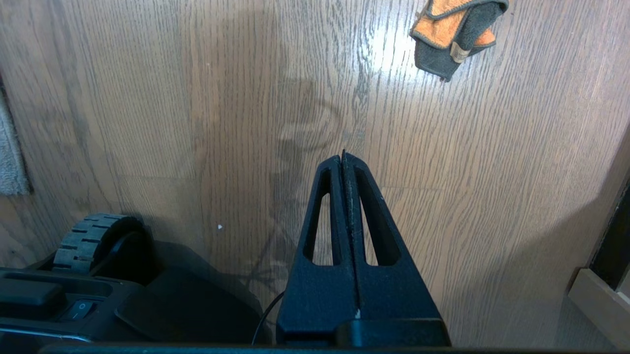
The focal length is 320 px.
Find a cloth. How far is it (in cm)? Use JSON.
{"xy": [451, 33], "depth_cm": 36.2}
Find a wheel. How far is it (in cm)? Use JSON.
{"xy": [88, 241], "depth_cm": 41.5}
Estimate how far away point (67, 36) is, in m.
0.421
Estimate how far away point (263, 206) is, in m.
0.495
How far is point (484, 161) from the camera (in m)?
0.450
